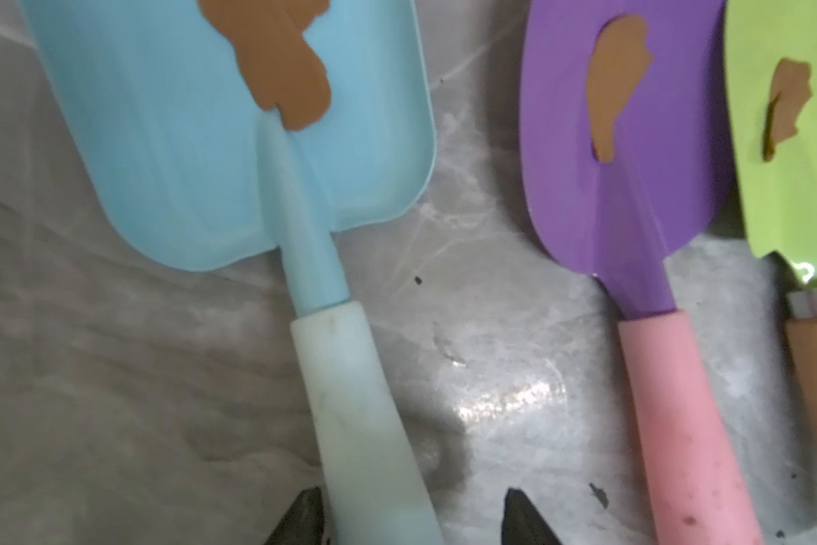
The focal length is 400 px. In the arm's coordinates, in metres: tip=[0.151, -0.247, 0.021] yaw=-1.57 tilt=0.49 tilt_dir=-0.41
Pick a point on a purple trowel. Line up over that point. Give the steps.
Purple trowel: pixel (625, 124)
Spot straight below the gripper: (410, 516)
Error right in the image ≈ 0.063 m
Error up in the image ≈ 0.094 m
Image right, in the arm's axes = (cos(yaw), sin(yaw)) = (cos(-1.57), sin(-1.57)) = (0.001, -1.000)
Image up, in the arm's axes = (-sin(yaw), cos(yaw)) = (1.000, 0.001)
Move = error right · image right + error up · image up = 0.063 · (0.001, -1.000) + 0.094 · (1.000, 0.001) = (0.094, -0.063) m
Goal = tip + move = (0.151, -0.247) + (0.094, -0.063) = (0.245, -0.310) m
Distance to move = √(0.094² + (-0.063)²) = 0.113 m
Lined up before the move (within 0.02 m)? 0.113 ≥ 0.02, so no
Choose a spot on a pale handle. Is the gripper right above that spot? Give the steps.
Pale handle: pixel (366, 432)
Spot straight below the gripper: (410, 516)
Error right in the image ≈ -0.011 m
Error up in the image ≈ 0.023 m
Image right, in the arm's axes = (cos(yaw), sin(yaw)) = (cos(-1.57), sin(-1.57)) = (0.001, -1.000)
Image up, in the arm's axes = (-sin(yaw), cos(yaw)) = (1.000, 0.001)
Move = error right · image right + error up · image up = -0.011 · (0.001, -1.000) + 0.023 · (1.000, 0.001) = (0.023, 0.011) m
Goal = tip + move = (0.151, -0.247) + (0.023, 0.011) = (0.174, -0.236) m
Distance to move = √(0.023² + 0.011²) = 0.025 m
Lined up (within 0.02 m)? 0.025 ≥ 0.02, so no
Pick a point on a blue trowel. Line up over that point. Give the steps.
Blue trowel: pixel (238, 124)
Spot straight below the gripper: (410, 516)
Error right in the image ≈ -0.038 m
Error up in the image ≈ 0.087 m
Image right, in the arm's axes = (cos(yaw), sin(yaw)) = (cos(-1.57), sin(-1.57)) = (0.001, -1.000)
Image up, in the arm's axes = (-sin(yaw), cos(yaw)) = (1.000, 0.001)
Move = error right · image right + error up · image up = -0.038 · (0.001, -1.000) + 0.087 · (1.000, 0.001) = (0.087, 0.038) m
Goal = tip + move = (0.151, -0.247) + (0.087, 0.038) = (0.238, -0.209) m
Distance to move = √(0.087² + 0.038²) = 0.095 m
Lined up before the move (within 0.02 m)? 0.095 ≥ 0.02, so no
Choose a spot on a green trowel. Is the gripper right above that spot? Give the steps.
Green trowel: pixel (810, 93)
Spot straight below the gripper: (410, 516)
Error right in the image ≈ 0.128 m
Error up in the image ≈ 0.107 m
Image right, in the arm's axes = (cos(yaw), sin(yaw)) = (cos(-1.57), sin(-1.57)) = (0.001, -1.000)
Image up, in the arm's axes = (-sin(yaw), cos(yaw)) = (1.000, 0.001)
Move = error right · image right + error up · image up = 0.128 · (0.001, -1.000) + 0.107 · (1.000, 0.001) = (0.107, -0.128) m
Goal = tip + move = (0.151, -0.247) + (0.107, -0.128) = (0.258, -0.375) m
Distance to move = √(0.107² + (-0.128)²) = 0.167 m
Lined up (within 0.02 m)? 0.167 ≥ 0.02, so no
